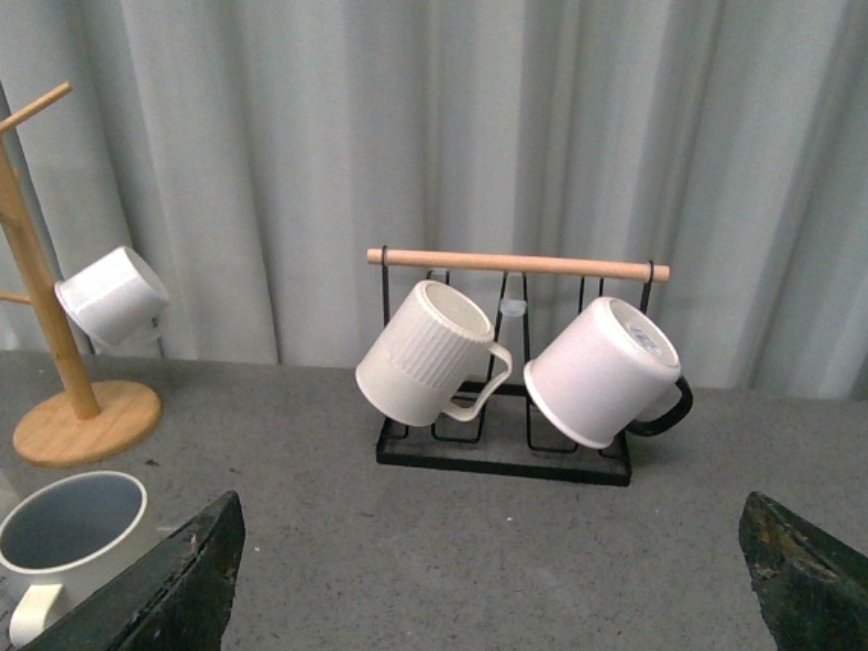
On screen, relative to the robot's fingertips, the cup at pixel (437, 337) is higher.
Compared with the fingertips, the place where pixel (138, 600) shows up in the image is lower.
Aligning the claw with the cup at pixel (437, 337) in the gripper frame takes 0.4 centimeters left and 13.8 centimeters down.
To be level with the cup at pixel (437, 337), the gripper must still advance 33.4 centimeters.
